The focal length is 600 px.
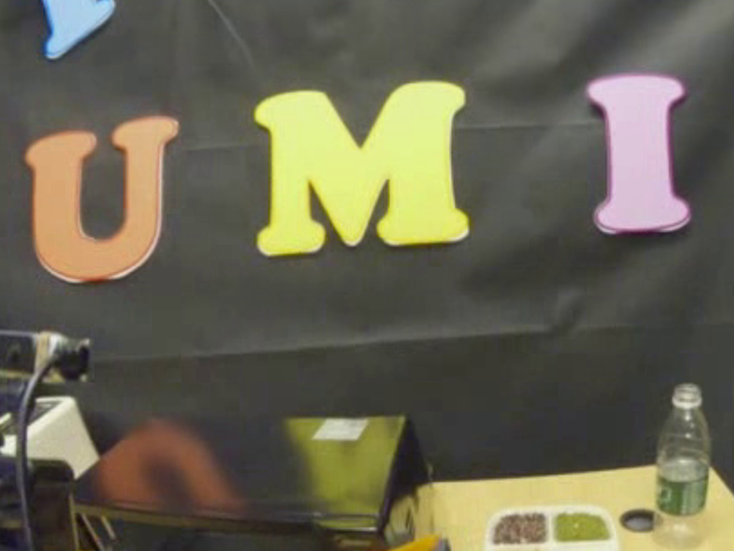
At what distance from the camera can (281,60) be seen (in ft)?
3.025

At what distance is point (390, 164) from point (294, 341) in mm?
351

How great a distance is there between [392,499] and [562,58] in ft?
2.583

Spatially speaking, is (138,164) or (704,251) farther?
(138,164)

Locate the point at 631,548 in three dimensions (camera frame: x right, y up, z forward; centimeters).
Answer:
(26.4, -33.9, 51.4)

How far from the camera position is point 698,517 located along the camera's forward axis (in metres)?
0.493

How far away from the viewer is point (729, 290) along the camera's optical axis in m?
0.800

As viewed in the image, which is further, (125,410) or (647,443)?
(125,410)

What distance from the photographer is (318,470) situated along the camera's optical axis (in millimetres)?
501

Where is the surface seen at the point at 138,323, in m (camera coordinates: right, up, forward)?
(-0.409, -0.081, 0.955)

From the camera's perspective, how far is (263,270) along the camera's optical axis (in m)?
0.948

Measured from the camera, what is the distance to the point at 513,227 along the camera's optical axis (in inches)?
34.57

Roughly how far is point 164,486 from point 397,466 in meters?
0.227

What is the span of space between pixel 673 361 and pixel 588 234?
276 millimetres

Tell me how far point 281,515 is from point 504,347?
552mm

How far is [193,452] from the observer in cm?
56.8

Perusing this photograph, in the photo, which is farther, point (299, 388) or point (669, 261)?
point (299, 388)

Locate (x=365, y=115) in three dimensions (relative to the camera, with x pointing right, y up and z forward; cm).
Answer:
(-1.8, 29.2, 92.0)

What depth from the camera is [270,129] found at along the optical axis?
94.0cm

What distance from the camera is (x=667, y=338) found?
82.8 cm

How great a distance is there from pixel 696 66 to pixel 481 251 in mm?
510
